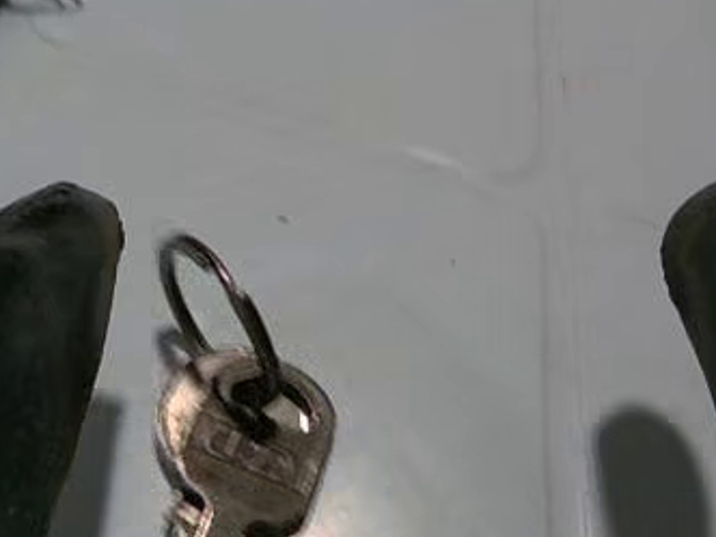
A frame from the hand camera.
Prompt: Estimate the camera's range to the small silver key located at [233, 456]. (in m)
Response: Depth: 0.117 meters.

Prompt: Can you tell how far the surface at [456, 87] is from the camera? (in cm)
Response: About 17.1 centimeters from the camera.

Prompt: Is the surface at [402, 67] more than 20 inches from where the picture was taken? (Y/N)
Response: N

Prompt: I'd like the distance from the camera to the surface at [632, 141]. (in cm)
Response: Estimated at 16.7 centimeters.

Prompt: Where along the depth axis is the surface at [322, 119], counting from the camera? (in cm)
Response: Its depth is about 16.1 centimeters.

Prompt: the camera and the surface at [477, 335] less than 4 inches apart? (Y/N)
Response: N

